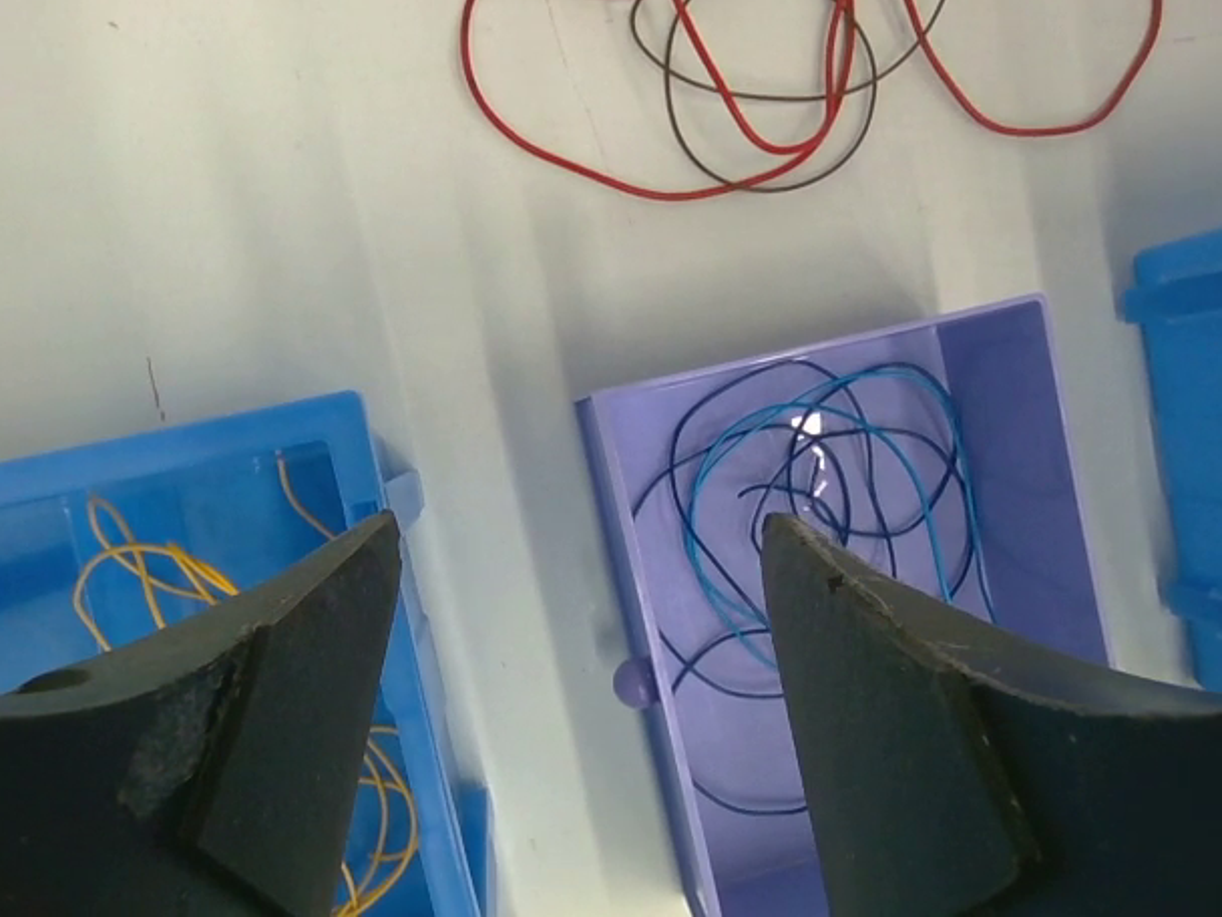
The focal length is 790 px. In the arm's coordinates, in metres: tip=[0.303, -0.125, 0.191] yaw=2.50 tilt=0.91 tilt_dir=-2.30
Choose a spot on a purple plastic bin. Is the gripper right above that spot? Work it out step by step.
Purple plastic bin: at (746, 865)
Spot straight below the gripper: (536, 493)
Error right in the image ≈ 0.091 m
Error up in the image ≈ -0.163 m
Image right, in the arm's axes = (cos(yaw), sin(yaw)) = (cos(2.50), sin(2.50)) = (-0.801, 0.598)
Image up, in the arm's axes = (-sin(yaw), cos(yaw)) = (-0.598, -0.801)
Move = error right × image right + error up × image up = 0.091 × (-0.801, 0.598) + (-0.163) × (-0.598, -0.801) = (0.025, 0.185) m
Goal = tip + move = (0.303, -0.125) + (0.025, 0.185) = (0.328, 0.060) m
Length of the move = √(0.025² + 0.185²) = 0.187 m
Lined up (within 0.02 m)? 0.187 ≥ 0.02, so no
